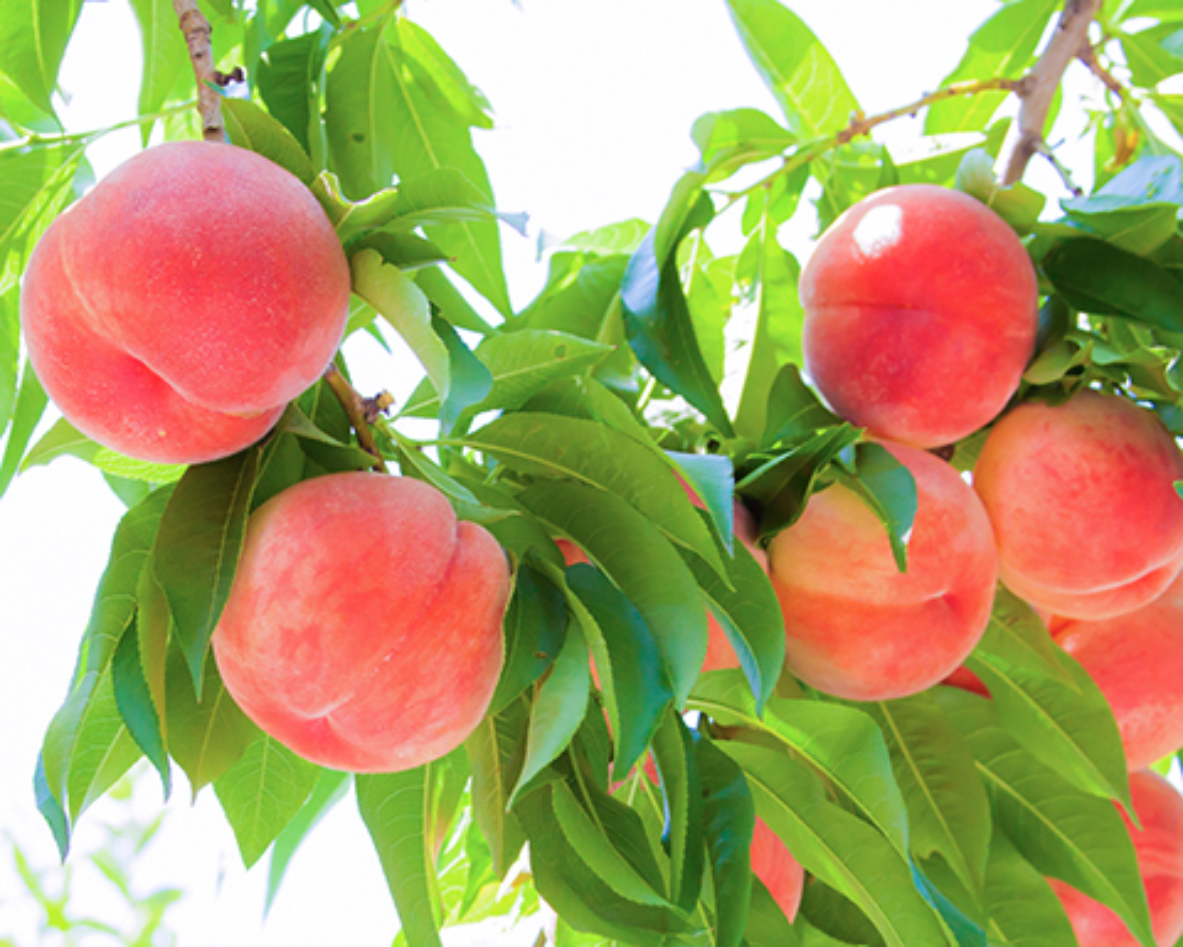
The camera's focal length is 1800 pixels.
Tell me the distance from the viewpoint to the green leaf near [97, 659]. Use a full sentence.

In this image, the depth of the green leaf near [97, 659] is roughly 465 mm.

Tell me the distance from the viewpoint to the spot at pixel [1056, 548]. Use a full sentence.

In this image, the depth of the spot at pixel [1056, 548] is roughly 581 mm.

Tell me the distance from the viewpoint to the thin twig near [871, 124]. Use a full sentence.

In this image, the depth of the thin twig near [871, 124] is roughly 645 mm.

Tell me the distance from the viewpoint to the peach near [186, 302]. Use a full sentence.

In this image, the depth of the peach near [186, 302] is roughly 420 mm.

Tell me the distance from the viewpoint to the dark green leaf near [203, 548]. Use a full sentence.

In this image, the depth of the dark green leaf near [203, 548] is roughly 449 mm.

